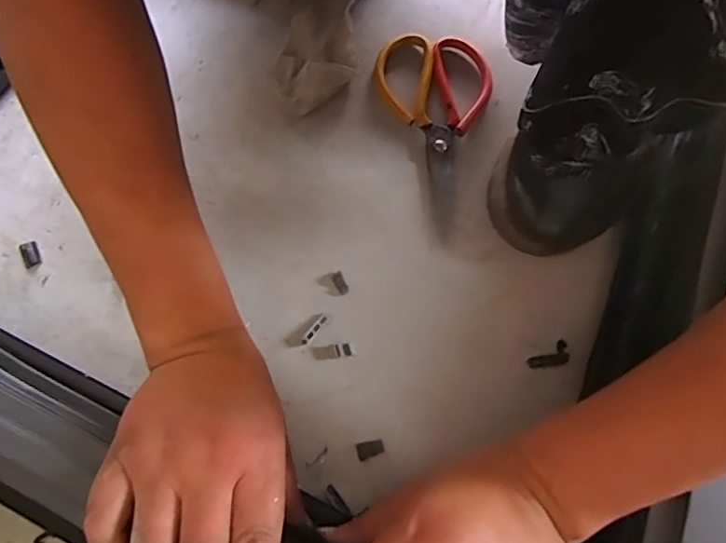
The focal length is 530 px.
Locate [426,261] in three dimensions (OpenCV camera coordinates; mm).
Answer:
(47, -8, 406)

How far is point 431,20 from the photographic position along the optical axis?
0.508 metres

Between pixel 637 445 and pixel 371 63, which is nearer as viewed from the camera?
pixel 637 445

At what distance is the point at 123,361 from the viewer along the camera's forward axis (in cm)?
35.0

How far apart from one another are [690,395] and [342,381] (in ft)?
0.646

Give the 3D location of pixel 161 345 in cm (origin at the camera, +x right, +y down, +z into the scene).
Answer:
(-10.9, 4.0, 28.0)

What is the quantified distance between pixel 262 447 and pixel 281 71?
1.054 feet

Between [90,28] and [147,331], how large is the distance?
15.3 cm

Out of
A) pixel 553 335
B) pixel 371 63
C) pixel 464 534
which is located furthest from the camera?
pixel 371 63

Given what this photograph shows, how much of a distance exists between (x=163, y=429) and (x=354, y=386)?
0.479 feet

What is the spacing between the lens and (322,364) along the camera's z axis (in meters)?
0.367

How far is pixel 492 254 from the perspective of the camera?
1.369 feet

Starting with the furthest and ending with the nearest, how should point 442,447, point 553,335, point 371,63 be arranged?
1. point 371,63
2. point 553,335
3. point 442,447

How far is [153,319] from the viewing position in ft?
0.916

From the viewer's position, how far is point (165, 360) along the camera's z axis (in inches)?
11.02

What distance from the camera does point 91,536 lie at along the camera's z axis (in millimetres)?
229

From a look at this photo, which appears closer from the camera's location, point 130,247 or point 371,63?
point 130,247

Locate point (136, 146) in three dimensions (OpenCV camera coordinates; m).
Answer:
(-0.114, -0.063, 0.258)

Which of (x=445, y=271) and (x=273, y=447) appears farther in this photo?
(x=445, y=271)

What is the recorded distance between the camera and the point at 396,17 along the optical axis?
0.496 m

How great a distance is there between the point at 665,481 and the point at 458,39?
1.300 ft

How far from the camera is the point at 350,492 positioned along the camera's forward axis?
338 mm

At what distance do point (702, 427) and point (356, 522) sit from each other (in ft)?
0.569
